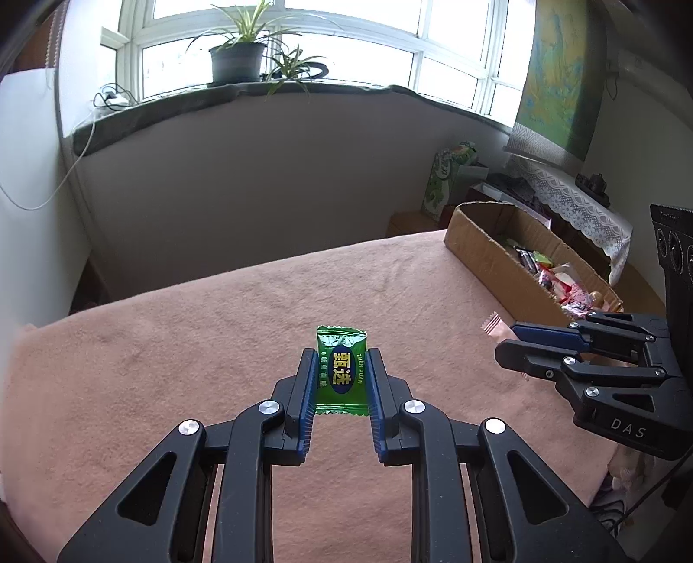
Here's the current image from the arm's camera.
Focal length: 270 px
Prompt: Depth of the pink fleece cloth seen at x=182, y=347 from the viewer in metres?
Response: About 0.202 meters

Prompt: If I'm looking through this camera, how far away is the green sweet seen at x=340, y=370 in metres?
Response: About 0.117 meters

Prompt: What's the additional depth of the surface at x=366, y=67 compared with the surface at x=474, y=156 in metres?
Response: About 0.377 meters

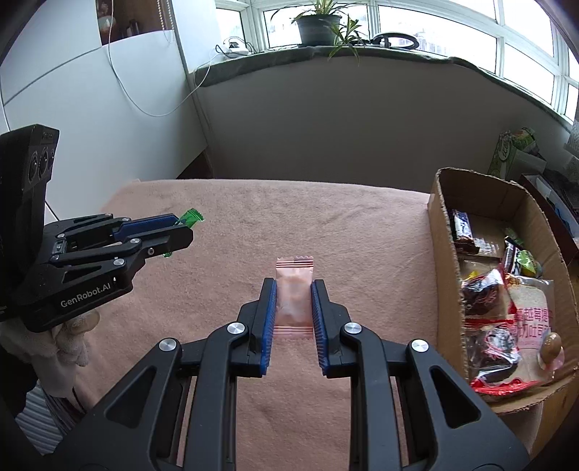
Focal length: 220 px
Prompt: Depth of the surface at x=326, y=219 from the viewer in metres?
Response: About 0.273 meters

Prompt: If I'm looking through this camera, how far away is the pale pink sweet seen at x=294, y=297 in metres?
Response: About 0.120 meters

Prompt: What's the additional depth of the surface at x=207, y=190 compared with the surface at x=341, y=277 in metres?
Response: About 0.136 meters

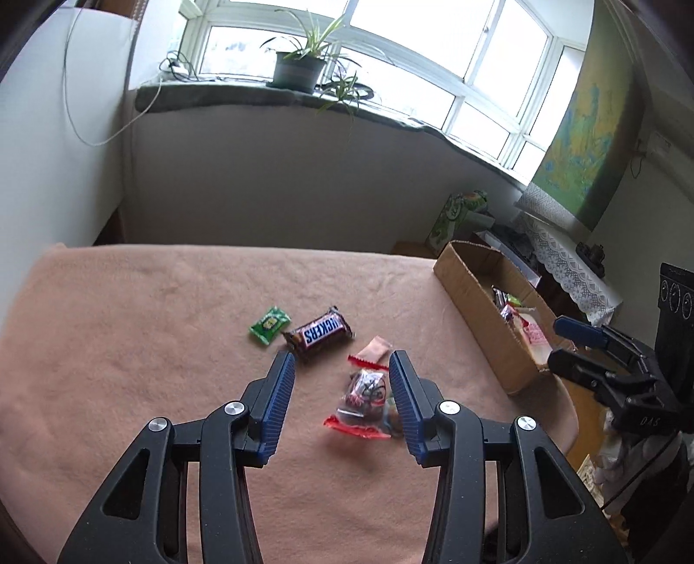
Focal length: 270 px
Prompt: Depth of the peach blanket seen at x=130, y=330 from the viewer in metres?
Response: About 0.203 meters

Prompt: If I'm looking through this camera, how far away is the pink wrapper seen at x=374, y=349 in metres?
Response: About 0.282 meters

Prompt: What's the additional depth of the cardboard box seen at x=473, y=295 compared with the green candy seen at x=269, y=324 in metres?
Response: About 0.087 meters

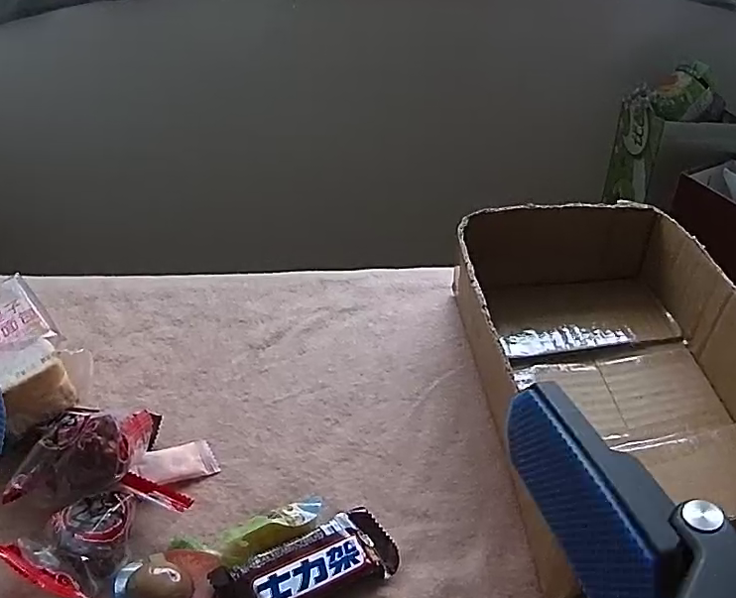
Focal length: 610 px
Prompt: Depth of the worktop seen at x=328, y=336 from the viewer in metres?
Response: About 0.399 meters

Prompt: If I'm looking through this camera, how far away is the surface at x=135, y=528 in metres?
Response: About 0.269 meters

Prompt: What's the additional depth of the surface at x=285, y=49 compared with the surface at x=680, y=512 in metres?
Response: About 0.674 meters

